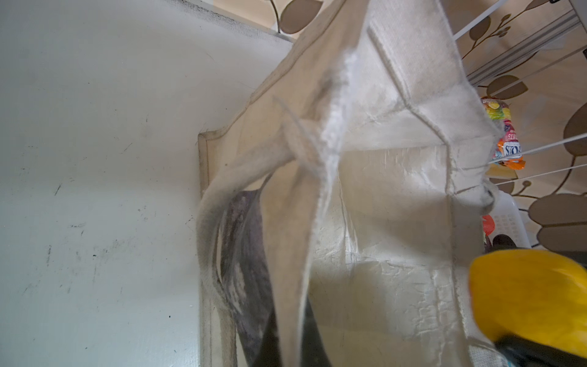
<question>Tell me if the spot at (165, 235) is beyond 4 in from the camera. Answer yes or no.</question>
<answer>Yes</answer>
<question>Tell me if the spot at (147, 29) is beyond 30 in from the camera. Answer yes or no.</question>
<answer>No</answer>
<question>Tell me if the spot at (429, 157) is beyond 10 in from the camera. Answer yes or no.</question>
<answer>No</answer>
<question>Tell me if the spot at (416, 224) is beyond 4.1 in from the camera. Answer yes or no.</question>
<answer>Yes</answer>
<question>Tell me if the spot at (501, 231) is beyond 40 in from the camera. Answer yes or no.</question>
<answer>No</answer>
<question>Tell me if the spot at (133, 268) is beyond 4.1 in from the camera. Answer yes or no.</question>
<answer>Yes</answer>
